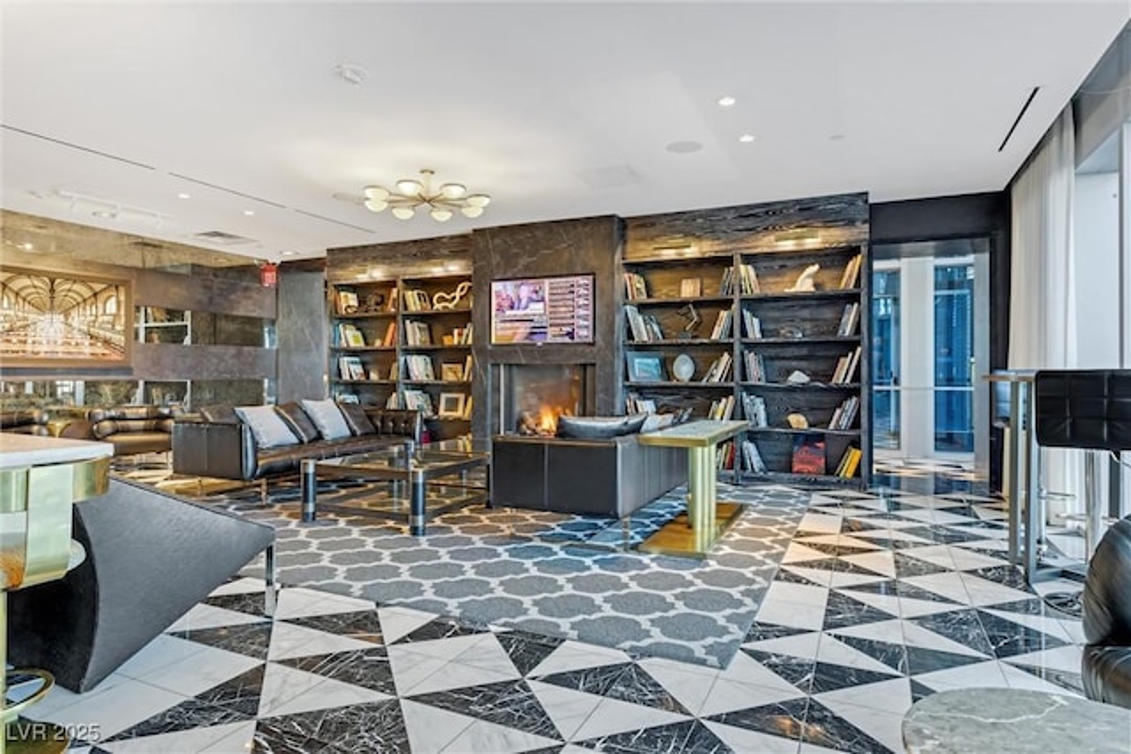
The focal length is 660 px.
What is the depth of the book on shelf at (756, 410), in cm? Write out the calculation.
Edges: (752, 394), (757, 427)
Physical size: about 31.8 cm
Size in the image = sqrt((757 - 752)^2 + (427 - 394)^2) = 33 px
Depth = focal length * physical size / size in the image = 660 * 31.8 / 33 = 636.0 cm
